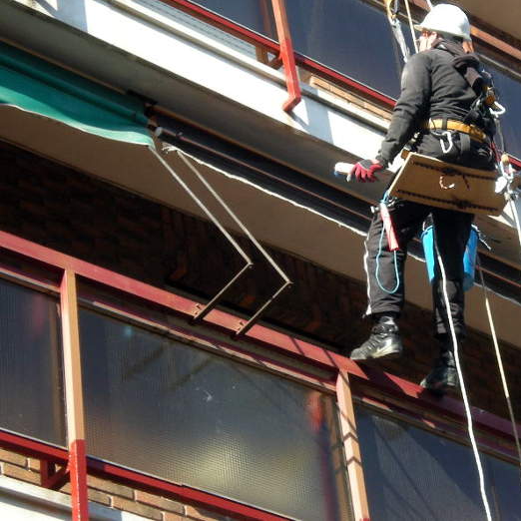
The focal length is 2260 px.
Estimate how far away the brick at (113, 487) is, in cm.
905.9
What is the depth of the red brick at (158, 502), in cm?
917.9
